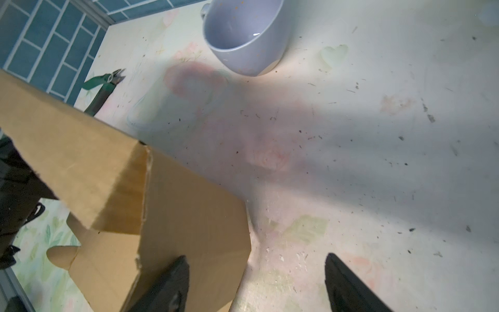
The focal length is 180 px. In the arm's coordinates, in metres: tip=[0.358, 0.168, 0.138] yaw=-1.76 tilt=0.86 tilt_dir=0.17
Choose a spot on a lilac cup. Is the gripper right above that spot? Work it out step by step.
Lilac cup: pixel (243, 35)
Going straight down, the gripper lands at: (294, 242)
Offset right in the picture ≈ -0.055 m
Offset up in the picture ≈ 0.294 m
Picture right, in the arm's axes = (cos(yaw), sin(yaw)) = (cos(-1.76), sin(-1.76)) = (-0.188, -0.982)
Picture up, in the arm's axes = (-sin(yaw), cos(yaw)) = (0.982, -0.188)
Move = offset right × picture right + offset up × picture up = -0.055 × (-0.188, -0.982) + 0.294 × (0.982, -0.188) = (0.299, -0.001) m
New position = tip + move = (0.358, 0.168) + (0.299, -0.001) = (0.657, 0.167) m
Distance to move = √(0.299² + (-0.001)²) = 0.299 m
Lined up (within 0.02 m)? 0.299 ≥ 0.02, so no
